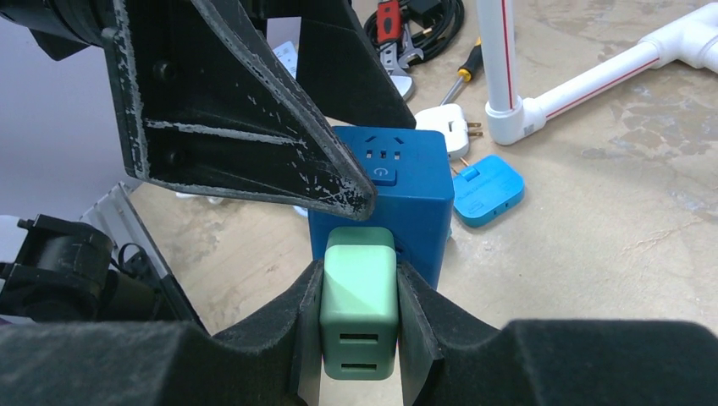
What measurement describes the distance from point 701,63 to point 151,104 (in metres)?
0.441

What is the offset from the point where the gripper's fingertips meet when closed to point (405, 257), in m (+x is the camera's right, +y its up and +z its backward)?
(0.018, 0.005, -0.007)

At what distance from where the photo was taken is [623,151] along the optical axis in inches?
12.75

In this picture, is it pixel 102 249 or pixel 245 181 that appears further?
pixel 102 249

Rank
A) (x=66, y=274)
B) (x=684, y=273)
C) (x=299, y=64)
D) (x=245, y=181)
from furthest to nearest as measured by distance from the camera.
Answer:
(x=66, y=274)
(x=684, y=273)
(x=299, y=64)
(x=245, y=181)

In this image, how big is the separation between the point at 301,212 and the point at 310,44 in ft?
0.805

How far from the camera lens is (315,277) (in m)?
0.124

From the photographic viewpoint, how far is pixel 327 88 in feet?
0.694

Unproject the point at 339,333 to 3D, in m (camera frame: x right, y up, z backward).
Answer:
(-0.008, -0.039, -0.115)

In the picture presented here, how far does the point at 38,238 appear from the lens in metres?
0.312

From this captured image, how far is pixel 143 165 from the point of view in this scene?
4.95 inches

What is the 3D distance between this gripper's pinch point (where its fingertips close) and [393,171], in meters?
0.043

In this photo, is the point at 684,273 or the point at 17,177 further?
the point at 17,177

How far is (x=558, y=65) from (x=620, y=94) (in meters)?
0.078

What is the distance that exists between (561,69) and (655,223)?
20.5cm

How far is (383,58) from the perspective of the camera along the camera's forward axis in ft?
1.672

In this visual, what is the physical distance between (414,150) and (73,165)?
612 mm

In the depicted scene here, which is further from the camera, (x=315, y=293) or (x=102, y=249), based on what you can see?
(x=102, y=249)

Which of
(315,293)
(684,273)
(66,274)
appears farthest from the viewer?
(66,274)

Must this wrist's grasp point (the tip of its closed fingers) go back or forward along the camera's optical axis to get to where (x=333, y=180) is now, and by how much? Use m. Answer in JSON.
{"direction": "back", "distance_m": 0.021}

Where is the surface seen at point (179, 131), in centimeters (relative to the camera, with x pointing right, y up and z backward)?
(-6.5, 2.7, -12.6)

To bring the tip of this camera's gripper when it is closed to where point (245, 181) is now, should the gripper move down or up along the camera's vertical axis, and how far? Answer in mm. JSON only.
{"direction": "up", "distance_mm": 36}

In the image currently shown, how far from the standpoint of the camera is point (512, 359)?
0.135 ft

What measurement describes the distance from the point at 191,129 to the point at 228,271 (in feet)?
1.064

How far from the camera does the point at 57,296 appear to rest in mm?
306

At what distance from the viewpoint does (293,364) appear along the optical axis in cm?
8.3

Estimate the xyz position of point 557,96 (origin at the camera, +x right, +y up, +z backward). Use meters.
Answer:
(0.184, 0.107, -0.349)
